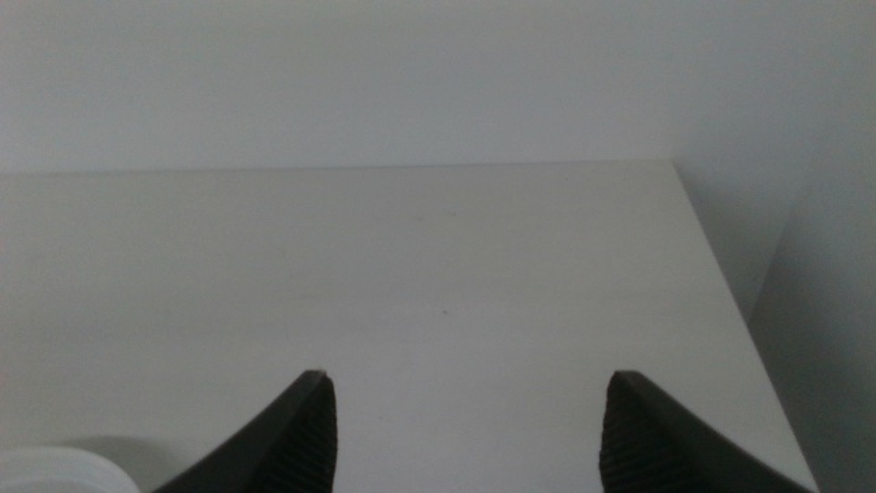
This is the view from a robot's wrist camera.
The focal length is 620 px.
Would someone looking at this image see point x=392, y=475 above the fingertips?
no
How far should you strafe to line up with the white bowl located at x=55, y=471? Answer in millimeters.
250 millimeters left
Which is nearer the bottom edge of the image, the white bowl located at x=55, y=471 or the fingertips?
the white bowl located at x=55, y=471
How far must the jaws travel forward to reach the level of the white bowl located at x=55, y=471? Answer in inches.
~8.5 inches
